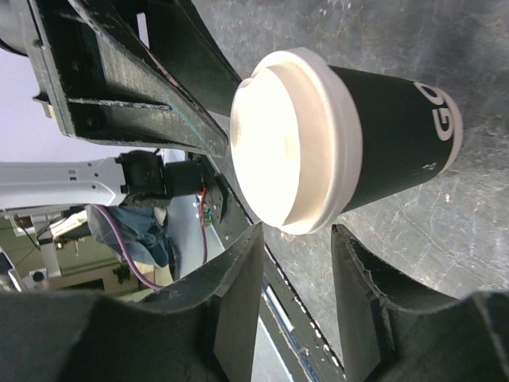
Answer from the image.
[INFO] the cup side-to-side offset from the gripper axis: right 19 millimetres
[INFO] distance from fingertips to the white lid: 42 millimetres
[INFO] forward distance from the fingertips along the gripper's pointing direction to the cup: 21 millimetres
